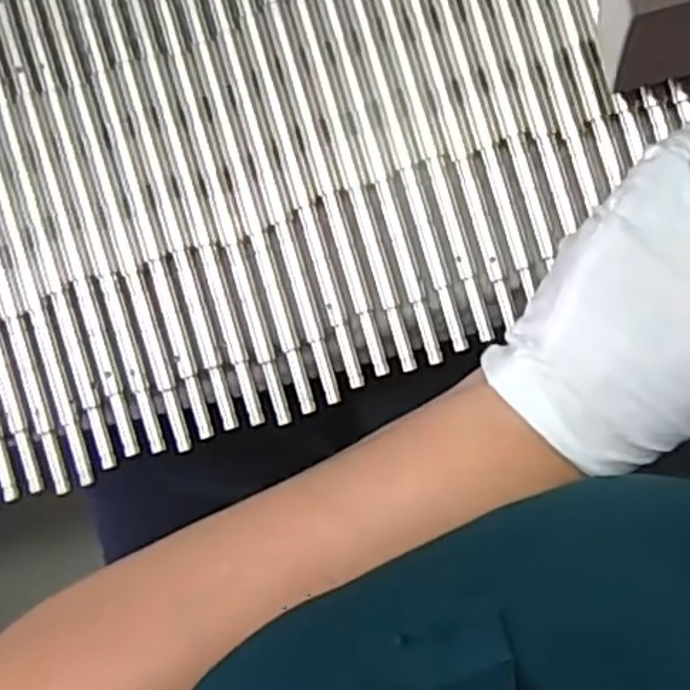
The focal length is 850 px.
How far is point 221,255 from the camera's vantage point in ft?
1.043

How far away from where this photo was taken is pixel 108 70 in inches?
12.62

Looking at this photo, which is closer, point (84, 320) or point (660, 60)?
point (660, 60)

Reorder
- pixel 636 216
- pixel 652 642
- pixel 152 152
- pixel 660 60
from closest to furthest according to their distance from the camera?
1. pixel 652 642
2. pixel 636 216
3. pixel 660 60
4. pixel 152 152

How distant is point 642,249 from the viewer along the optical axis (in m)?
0.248

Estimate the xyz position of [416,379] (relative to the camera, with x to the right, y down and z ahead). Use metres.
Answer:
(0.026, 0.012, 0.310)

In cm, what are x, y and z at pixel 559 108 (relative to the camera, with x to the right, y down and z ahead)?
(7.7, -8.4, 29.5)

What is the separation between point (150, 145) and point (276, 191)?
5.1cm

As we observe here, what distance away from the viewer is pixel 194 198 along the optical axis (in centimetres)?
31.8

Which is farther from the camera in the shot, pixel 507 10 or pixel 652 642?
pixel 507 10

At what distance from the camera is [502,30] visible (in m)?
0.297

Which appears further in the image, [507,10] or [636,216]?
[507,10]

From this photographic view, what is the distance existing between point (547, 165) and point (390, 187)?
57 millimetres

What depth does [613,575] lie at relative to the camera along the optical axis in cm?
21.8

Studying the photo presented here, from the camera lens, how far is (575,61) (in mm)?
293

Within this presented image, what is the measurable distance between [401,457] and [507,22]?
158mm

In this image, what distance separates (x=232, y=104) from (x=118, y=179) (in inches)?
2.03

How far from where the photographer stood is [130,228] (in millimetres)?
322

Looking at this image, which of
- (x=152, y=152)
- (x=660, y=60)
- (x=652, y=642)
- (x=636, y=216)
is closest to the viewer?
(x=652, y=642)

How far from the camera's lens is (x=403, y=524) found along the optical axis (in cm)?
26.4

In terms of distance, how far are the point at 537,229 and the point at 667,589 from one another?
136 mm

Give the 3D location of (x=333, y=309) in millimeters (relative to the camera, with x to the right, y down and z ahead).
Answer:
(-4, -13, 312)

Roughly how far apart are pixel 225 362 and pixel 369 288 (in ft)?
0.200
